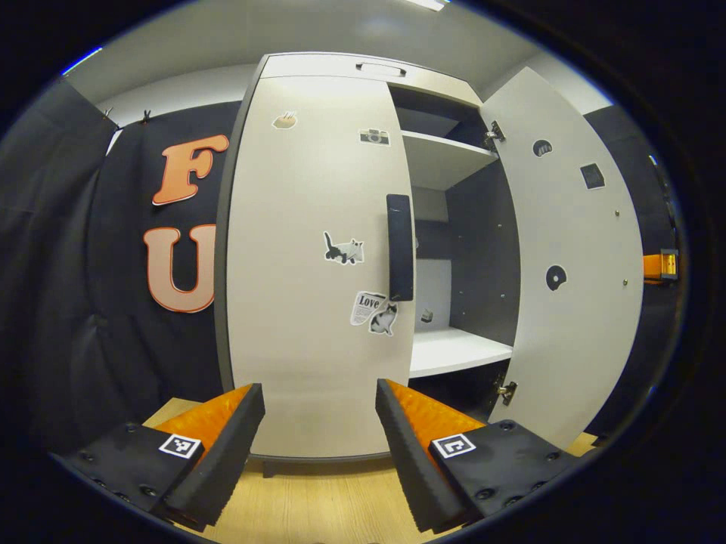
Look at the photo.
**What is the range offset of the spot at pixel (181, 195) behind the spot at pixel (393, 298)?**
12.7 in.

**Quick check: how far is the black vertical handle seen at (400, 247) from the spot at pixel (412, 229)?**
1.3 in.

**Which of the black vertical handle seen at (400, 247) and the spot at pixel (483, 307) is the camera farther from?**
The spot at pixel (483, 307).

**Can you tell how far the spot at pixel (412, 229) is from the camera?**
11.5 in.

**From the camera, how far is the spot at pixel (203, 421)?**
3.0 in.

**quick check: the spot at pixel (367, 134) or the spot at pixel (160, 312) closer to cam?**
The spot at pixel (367, 134).

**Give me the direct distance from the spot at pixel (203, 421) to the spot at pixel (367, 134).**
16.6 in.

